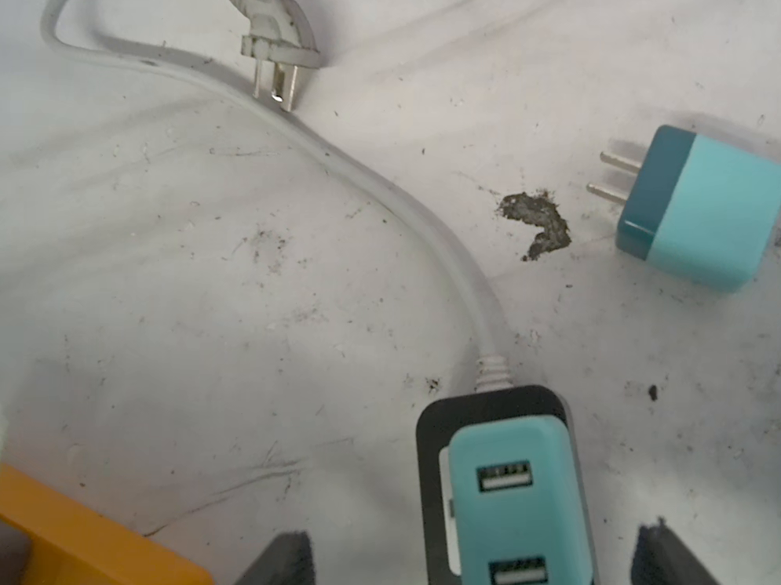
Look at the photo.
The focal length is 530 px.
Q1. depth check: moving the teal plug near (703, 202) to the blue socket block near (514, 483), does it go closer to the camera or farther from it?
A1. closer

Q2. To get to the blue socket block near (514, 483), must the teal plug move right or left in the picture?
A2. left

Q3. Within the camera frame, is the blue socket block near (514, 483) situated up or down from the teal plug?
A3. down

